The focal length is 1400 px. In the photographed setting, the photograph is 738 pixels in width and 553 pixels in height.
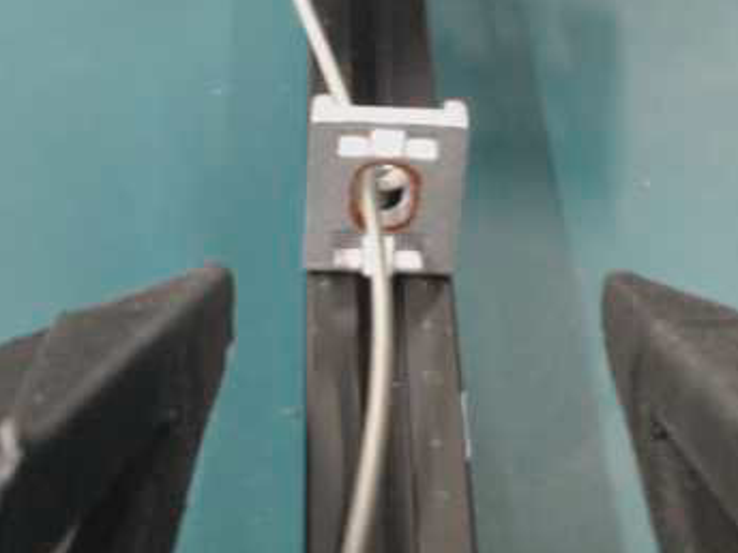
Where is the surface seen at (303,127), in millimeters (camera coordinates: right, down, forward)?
(-12, -28, 258)

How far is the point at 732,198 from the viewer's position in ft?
0.831

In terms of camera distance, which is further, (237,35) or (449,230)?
(237,35)

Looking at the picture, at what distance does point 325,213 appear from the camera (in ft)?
0.576

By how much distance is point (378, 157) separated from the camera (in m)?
0.169

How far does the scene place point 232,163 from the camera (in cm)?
25.0

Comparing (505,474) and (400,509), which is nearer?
(400,509)

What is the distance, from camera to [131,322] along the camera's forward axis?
117mm

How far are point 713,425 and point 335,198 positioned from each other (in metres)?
0.080

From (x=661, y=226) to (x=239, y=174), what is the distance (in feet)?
0.249

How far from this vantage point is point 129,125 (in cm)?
25.5

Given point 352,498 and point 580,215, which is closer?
point 352,498

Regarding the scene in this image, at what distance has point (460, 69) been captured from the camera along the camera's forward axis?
274 mm

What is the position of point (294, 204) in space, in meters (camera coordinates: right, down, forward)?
(-0.013, -0.013, 0.244)

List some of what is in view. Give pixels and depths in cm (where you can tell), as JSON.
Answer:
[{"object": "fitting", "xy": [387, 196], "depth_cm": 17.4}, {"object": "wire", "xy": [378, 410]}]

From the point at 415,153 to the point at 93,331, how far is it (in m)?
0.065

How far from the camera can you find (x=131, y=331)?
0.374ft
